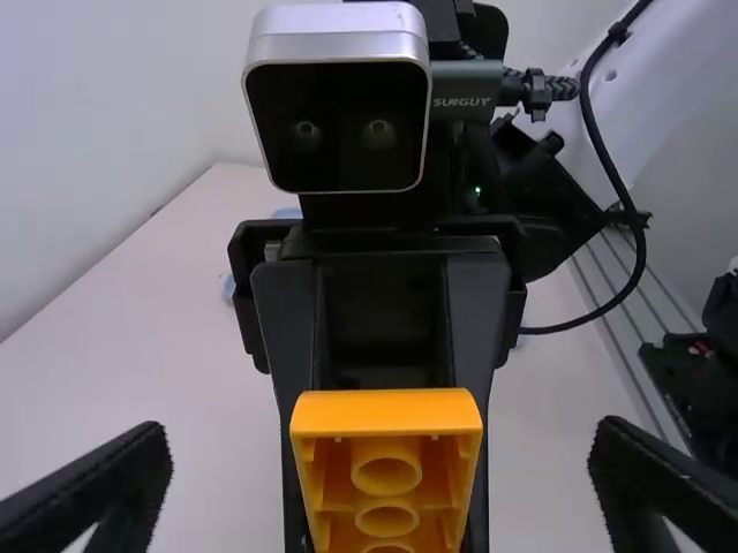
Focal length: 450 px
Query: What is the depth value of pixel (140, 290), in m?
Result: 0.552 m.
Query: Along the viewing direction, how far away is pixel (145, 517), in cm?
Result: It's 8.6 cm away.
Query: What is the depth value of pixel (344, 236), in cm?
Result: 14.6 cm or so.
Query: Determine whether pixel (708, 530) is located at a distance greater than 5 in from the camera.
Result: No
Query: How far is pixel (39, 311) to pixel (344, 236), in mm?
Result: Roughly 542 mm.
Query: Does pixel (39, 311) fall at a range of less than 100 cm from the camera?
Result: Yes
